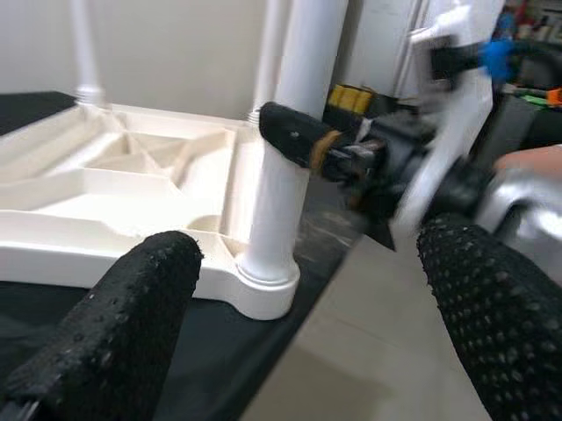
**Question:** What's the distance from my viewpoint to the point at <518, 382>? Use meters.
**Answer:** It's 0.063m away.

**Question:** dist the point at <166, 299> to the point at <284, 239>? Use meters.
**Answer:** Around 0.215m.

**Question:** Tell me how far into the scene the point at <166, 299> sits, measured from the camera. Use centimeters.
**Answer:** Maybe 7.5cm.

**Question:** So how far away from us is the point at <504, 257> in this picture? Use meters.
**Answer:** About 0.075m from the camera.

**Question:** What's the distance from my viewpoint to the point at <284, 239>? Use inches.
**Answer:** About 11.4in from the camera.

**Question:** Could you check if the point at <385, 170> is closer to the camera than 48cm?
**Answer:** Yep.

